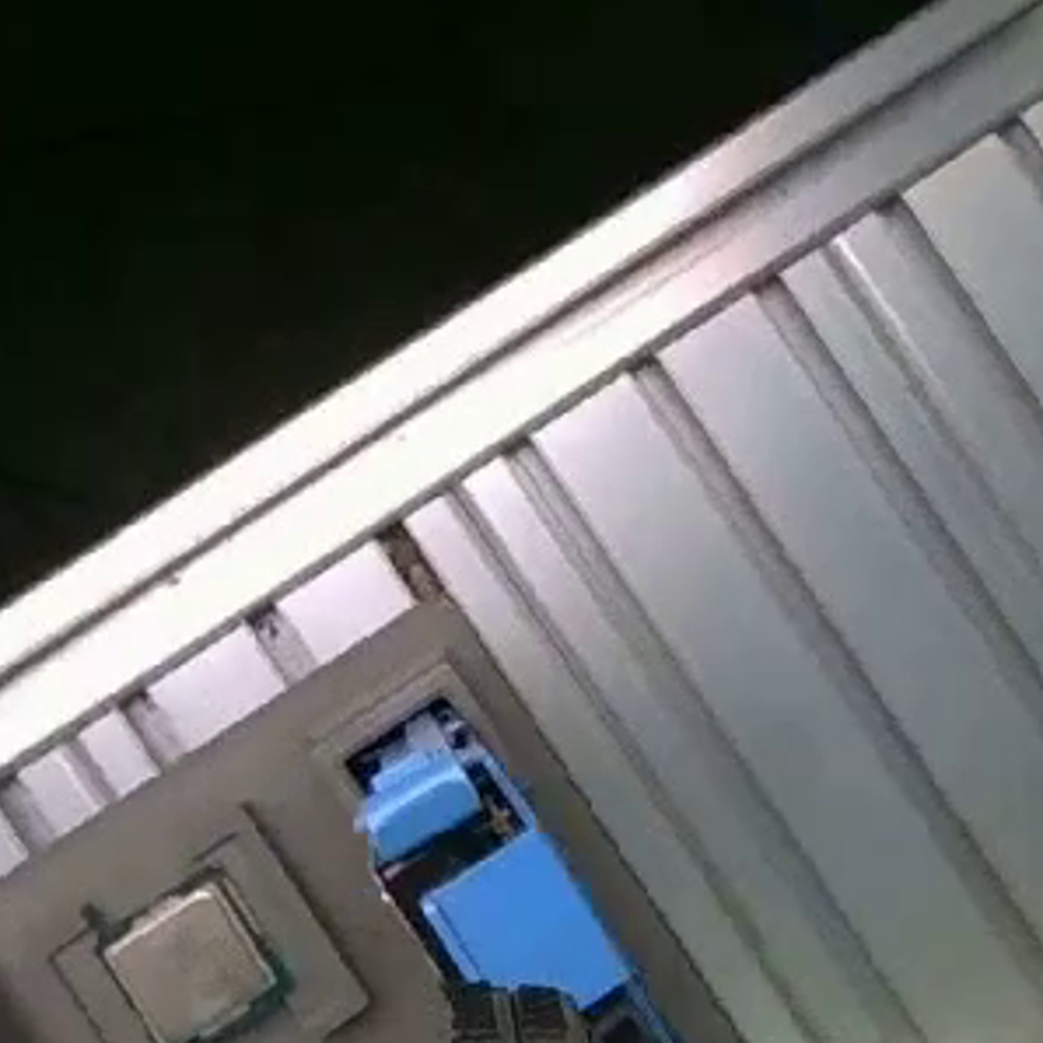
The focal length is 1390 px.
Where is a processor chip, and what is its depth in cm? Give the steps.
Position in the image: (194, 971)
Endpoints: (153, 907), (230, 1028)
Span in the image = sqrt((230 - 153)^2 + (1028 - 907)^2) = 143 px
Physical span: about 3.5 cm
Distance = focal length * physical span / span in the image = 1390 * 3.5 / 143 = 34.0 cm
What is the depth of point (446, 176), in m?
1.204
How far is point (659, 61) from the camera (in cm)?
121.5
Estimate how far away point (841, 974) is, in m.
0.360
